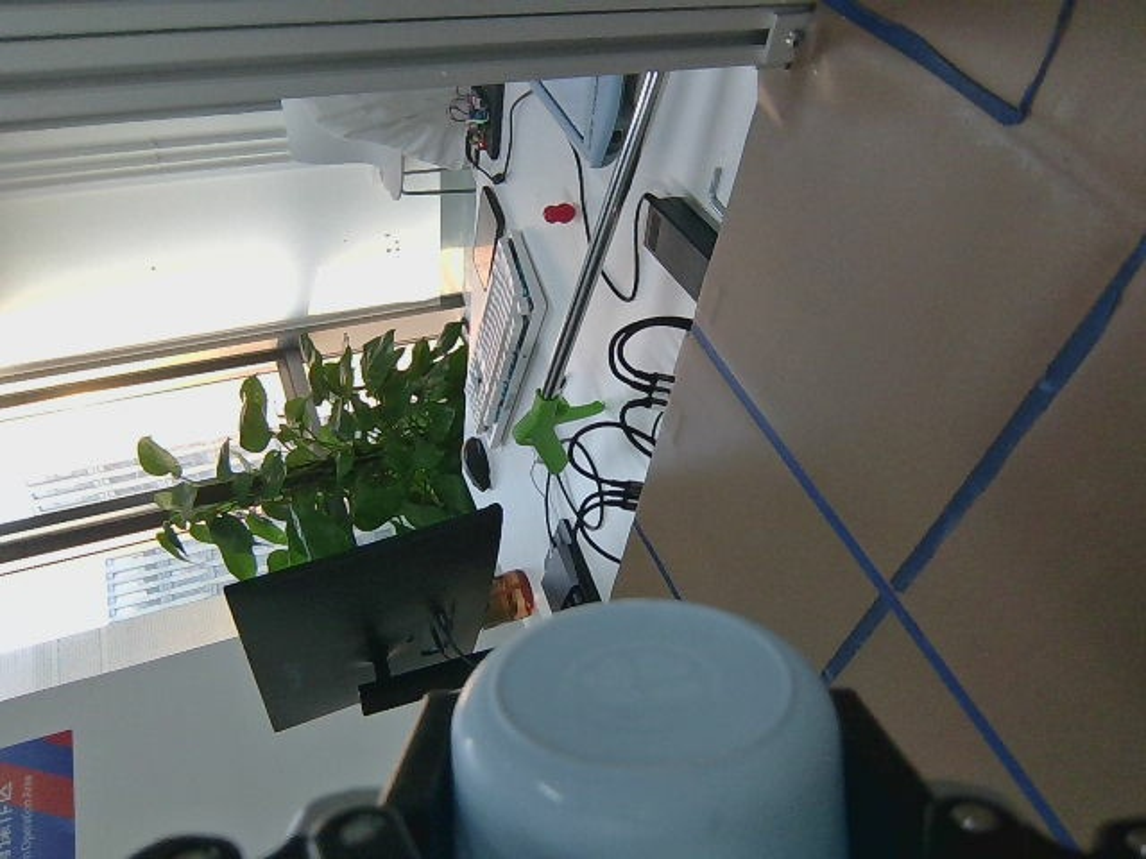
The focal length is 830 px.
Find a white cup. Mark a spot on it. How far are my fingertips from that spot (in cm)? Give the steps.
Where the fingertips would meet: pixel (637, 729), depth ≈ 16.0 cm
White cup: pixel (634, 729), depth ≈ 11.3 cm
Forward = object depth − fingertip depth = 11.3 − 16.0 = -4.7 cm
Right of the fingertips ≈ -0.4 cm
Down from the fingertips ≈ -1.7 cm
Straight-line distance = √(forward² + right² + down²) = √((-4.7)² + (-0.4)² + (-1.7)²) = 5.0 cm
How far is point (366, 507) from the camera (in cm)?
292.8
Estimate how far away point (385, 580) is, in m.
0.988
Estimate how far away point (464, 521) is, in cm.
96.7
